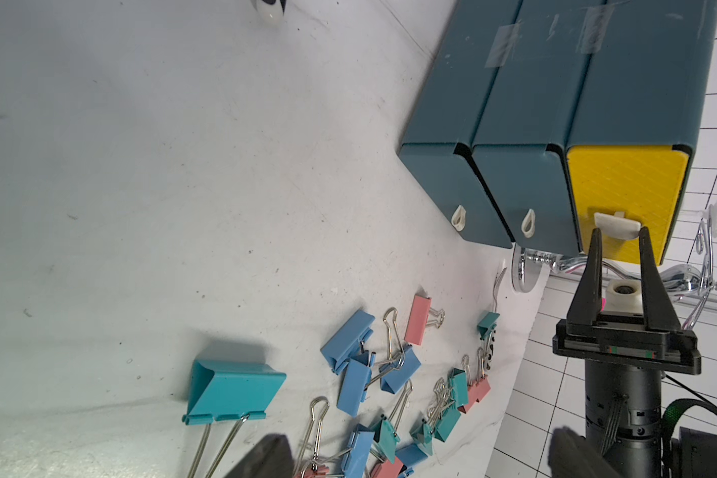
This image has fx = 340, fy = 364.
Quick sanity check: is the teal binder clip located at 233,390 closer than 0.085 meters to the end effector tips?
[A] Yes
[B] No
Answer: B
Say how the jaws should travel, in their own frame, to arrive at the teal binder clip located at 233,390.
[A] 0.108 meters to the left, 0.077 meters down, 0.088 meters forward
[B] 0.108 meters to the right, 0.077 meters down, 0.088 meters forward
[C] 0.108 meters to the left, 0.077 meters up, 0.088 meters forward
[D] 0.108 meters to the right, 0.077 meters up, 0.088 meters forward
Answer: A
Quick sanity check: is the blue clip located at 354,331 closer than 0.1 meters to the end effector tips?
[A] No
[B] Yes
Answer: A
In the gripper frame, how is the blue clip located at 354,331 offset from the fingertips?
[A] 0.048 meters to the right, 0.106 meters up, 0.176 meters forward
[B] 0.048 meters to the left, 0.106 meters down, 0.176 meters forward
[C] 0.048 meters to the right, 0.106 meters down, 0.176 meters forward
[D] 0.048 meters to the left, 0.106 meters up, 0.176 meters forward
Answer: B
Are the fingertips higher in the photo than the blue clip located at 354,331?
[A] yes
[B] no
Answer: B
